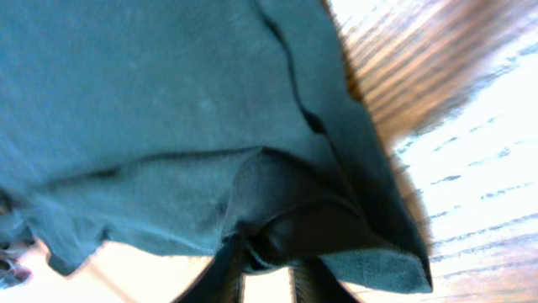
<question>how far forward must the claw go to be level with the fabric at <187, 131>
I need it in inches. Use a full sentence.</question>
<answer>Only counting the approach direction, the fabric at <187, 131> is forward of the fingertip plane by 1.5 in.</answer>
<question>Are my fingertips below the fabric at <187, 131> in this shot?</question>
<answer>Yes.</answer>
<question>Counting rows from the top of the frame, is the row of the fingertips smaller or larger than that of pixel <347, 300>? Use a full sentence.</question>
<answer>The row number is smaller for the fingertips.</answer>
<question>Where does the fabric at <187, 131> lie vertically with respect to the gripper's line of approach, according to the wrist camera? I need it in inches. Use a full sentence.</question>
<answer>Relative to where the jaws point in the wrist view, the fabric at <187, 131> is 1.2 in up.</answer>
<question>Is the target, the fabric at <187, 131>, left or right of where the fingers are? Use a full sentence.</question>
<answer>To reach the fabric at <187, 131>, the hand has to go left.</answer>
